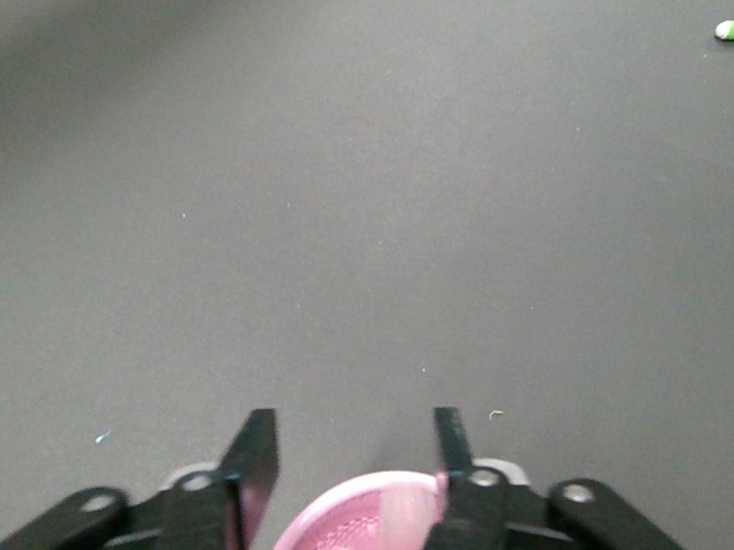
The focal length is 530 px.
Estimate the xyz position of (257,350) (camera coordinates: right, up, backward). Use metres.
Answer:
(-0.061, -0.042, -0.299)

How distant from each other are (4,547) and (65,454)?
189 mm

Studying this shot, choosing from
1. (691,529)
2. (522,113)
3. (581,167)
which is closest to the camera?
(691,529)

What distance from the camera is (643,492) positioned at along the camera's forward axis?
0.27 meters

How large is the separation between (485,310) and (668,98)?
272 mm

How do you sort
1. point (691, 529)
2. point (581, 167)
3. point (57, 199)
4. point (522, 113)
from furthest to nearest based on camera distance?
point (522, 113) > point (581, 167) > point (57, 199) > point (691, 529)

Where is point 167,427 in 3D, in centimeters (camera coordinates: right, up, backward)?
(-10.2, -7.8, -27.5)

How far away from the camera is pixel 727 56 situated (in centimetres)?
46.1

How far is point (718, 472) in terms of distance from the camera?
277 mm

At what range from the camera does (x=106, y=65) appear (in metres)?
0.41

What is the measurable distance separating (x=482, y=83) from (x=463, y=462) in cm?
36.5

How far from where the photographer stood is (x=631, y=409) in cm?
29.2

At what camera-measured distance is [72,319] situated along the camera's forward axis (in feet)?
0.99

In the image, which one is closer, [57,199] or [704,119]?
[57,199]

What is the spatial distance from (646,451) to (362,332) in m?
0.17

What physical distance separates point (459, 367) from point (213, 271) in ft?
0.52

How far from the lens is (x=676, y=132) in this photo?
0.41 metres

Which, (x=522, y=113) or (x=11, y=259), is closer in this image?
(x=11, y=259)

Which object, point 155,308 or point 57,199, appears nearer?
point 155,308

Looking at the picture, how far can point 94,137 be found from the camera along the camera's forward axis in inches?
14.56

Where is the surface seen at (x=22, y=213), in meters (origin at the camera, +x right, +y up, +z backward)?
(-0.217, 0.039, -0.336)

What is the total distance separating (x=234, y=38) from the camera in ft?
1.42

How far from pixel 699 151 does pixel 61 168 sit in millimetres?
469
